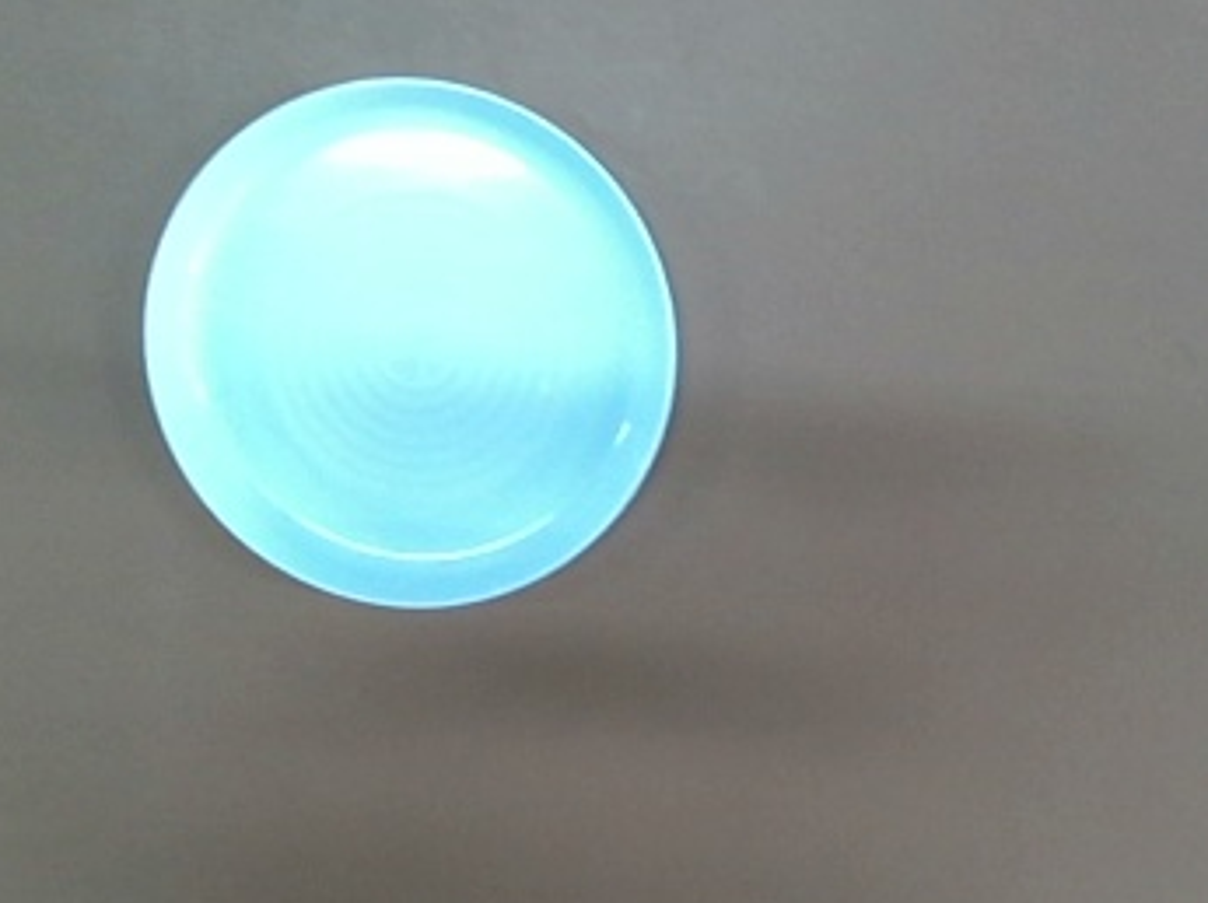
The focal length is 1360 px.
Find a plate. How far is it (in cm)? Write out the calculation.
Location: (411, 344)
Edges: (145, 343), (677, 343)
Span in pixels = 677 - 145 = 532 px
Physical span: about 18.8 cm
Depth = focal length * physical span / span in pixels = 1360 * 18.8 / 532 = 48.1 cm
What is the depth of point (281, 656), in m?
0.521
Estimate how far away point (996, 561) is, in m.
0.523
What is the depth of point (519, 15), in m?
0.466
